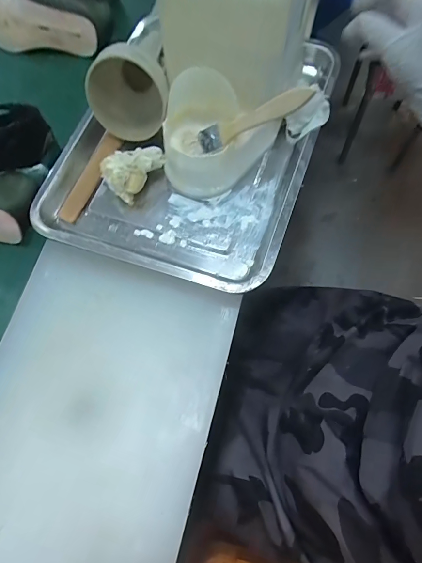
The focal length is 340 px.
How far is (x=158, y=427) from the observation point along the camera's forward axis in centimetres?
33.4

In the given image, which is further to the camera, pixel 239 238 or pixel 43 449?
pixel 239 238

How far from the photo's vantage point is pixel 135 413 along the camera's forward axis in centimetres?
34.2

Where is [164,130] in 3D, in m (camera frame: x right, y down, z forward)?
(-0.051, -0.163, 0.405)

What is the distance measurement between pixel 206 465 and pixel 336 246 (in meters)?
1.09

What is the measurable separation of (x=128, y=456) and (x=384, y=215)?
1262mm

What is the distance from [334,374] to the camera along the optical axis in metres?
0.37

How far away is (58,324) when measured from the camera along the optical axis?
38.1 centimetres

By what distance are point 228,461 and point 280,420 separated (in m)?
0.09

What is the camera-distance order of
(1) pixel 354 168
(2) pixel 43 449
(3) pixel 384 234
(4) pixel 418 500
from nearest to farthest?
(4) pixel 418 500
(2) pixel 43 449
(3) pixel 384 234
(1) pixel 354 168

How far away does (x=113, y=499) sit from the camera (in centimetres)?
29.6

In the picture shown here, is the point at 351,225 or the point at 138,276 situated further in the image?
the point at 351,225

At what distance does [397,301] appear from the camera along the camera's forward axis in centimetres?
47.5

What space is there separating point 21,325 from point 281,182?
345 mm

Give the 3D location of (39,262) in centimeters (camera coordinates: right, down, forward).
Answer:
(-19.9, -1.9, 40.3)

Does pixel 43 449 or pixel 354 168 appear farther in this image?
pixel 354 168

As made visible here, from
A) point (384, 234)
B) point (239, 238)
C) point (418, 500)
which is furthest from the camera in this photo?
point (384, 234)

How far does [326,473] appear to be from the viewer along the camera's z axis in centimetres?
31.9

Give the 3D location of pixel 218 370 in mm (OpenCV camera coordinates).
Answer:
(8, 97, 353)

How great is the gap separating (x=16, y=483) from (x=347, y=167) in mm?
1533

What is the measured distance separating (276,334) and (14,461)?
0.35m

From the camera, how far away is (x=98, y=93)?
452 millimetres

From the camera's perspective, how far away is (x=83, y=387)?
0.35m
